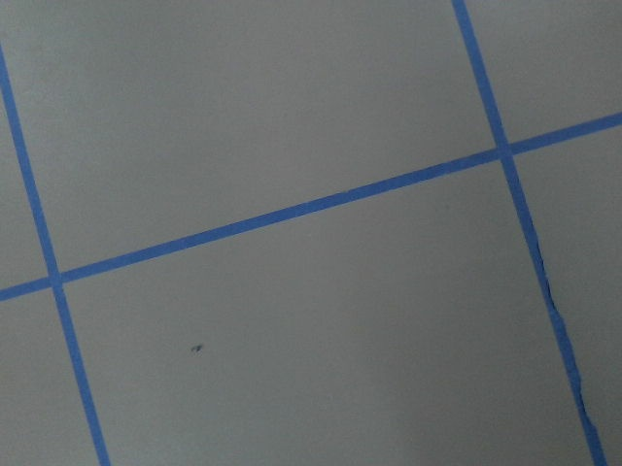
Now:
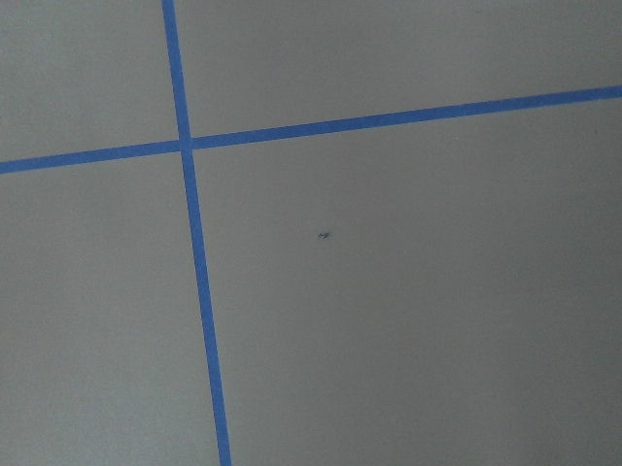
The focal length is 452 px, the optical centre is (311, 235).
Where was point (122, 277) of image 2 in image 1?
[15, 414]
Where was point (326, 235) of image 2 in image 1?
[198, 348]
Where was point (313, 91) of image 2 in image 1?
[166, 211]
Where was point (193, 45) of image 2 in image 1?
[50, 185]
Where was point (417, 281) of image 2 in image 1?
[294, 381]
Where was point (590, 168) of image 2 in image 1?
[446, 244]
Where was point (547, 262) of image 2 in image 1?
[420, 344]
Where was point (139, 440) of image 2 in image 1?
out of view
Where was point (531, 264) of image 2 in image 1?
[404, 348]
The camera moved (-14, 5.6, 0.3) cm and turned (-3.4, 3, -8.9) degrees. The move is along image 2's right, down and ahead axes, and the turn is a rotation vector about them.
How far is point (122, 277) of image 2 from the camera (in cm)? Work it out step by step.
Same point in image 1: (15, 414)
Lens distortion: small
Without the rotation = (15, 414) rotated by (3.4, -3, 8.9) degrees = (-37, 340)
Parallax in x = -37 - 122 = -159 px
Pixels from centre = -37 - 311 = -348 px
Depth = (focal length * move right - pixels from centre * move ahead) / parallax = (452 * (-14) - (-348) * 0.3) / (-159) = (-6328 - (-104.4)) / (-159) = -6223.6 / (-159) = 39.1 cm
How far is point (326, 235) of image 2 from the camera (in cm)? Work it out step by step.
Same point in image 1: (198, 348)
Lens distortion: small
Without the rotation = (198, 348) rotated by (3.4, -3, 8.9) degrees = (160, 301)
Parallax in x = 160 - 326 = -166 px
Pixels from centre = 160 - 311 = -151 px
Depth = (focal length * move right - pixels from centre * move ahead) / parallax = (452 * (-14) - (-151) * 0.3) / (-166) = (-6328 - (-45.3)) / (-166) = -6282.7 / (-166) = 37.8 cm
